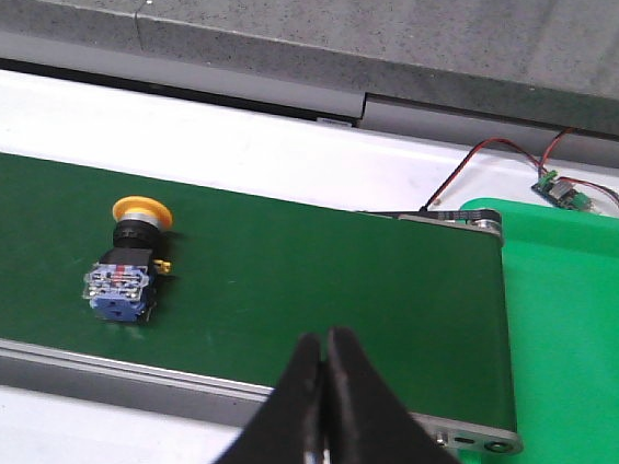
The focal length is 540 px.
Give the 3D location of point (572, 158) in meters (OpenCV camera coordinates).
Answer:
(0.277, -0.078, 0.566)

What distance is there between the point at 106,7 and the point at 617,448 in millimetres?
561

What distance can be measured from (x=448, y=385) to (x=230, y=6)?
16.31 inches

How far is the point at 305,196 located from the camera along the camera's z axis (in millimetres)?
506

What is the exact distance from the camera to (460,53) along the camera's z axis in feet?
1.700

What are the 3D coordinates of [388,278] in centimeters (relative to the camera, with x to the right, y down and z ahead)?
(5.4, 3.2, 37.0)

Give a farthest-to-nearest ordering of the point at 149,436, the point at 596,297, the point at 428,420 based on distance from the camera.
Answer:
1. the point at 596,297
2. the point at 149,436
3. the point at 428,420

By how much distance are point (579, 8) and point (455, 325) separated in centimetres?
45.1

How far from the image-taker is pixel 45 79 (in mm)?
582

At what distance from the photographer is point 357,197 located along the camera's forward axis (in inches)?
20.10

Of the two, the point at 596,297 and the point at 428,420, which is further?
the point at 596,297

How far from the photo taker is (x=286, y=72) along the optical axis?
20.76 inches

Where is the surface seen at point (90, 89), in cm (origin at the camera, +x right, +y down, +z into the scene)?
(-23.1, -15.1, 57.8)

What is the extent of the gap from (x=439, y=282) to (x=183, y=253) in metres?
0.177

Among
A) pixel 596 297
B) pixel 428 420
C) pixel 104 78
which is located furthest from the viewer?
pixel 104 78

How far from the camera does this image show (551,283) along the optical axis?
458 millimetres

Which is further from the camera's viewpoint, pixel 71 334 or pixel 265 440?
pixel 71 334

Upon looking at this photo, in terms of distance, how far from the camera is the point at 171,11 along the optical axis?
52.2 cm

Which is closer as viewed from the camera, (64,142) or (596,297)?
(596,297)

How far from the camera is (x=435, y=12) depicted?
0.567 m

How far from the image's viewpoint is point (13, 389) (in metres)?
0.370

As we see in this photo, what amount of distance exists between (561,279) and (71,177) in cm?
40.4

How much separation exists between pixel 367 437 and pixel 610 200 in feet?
1.783
